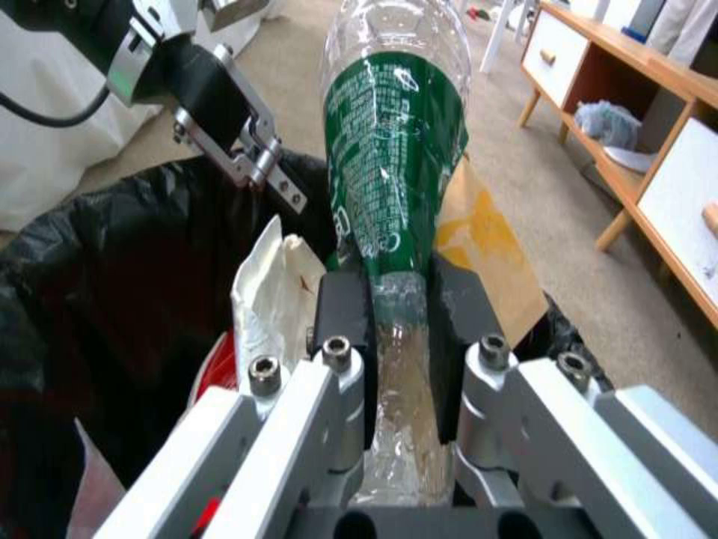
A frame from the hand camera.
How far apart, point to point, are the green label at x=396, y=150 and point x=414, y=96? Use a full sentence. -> The distance separating the green label at x=396, y=150 and point x=414, y=96 is roughly 1.4cm.
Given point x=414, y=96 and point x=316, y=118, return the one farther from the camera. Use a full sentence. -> Ranking point x=414, y=96 and point x=316, y=118 by depth, the farther comes out as point x=316, y=118.
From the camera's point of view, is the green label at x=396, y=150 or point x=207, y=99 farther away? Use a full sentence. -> From the camera's viewpoint, the farther of point x=207, y=99 and the green label at x=396, y=150 is point x=207, y=99.
